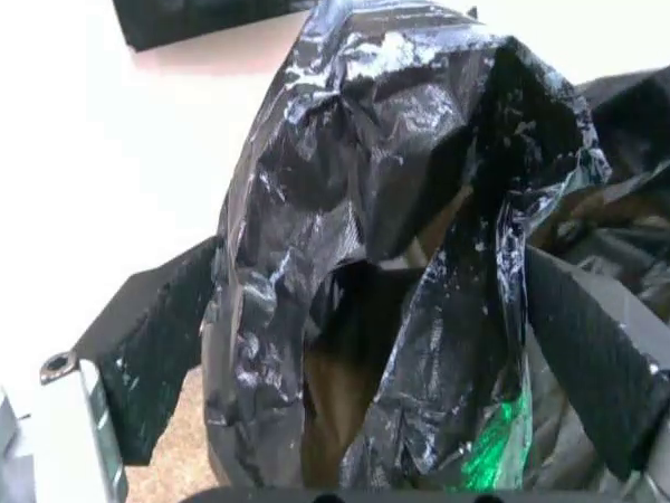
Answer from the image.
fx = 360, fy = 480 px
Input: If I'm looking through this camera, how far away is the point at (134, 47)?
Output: Roughly 46.8 cm.
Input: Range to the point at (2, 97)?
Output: Roughly 42.6 cm.
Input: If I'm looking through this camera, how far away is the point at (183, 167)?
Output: Roughly 54.7 cm.
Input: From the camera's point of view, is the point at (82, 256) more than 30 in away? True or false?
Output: False.
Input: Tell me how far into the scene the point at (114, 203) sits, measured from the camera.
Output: Roughly 51.7 cm.
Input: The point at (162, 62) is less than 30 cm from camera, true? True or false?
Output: False.
